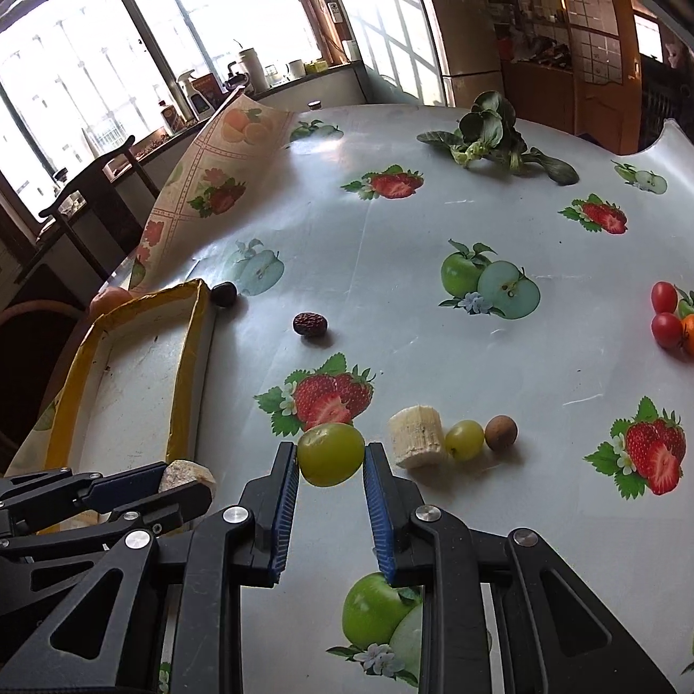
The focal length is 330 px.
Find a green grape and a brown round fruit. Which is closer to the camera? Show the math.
Green grape: at (330, 451), depth ≈ 11.4 cm
Brown round fruit: at (502, 432), depth ≈ 17.5 cm
Depths: 11.4 < 17.5
Answer: green grape
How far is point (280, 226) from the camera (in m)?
0.365
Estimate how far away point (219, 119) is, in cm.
38.8
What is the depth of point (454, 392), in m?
0.221
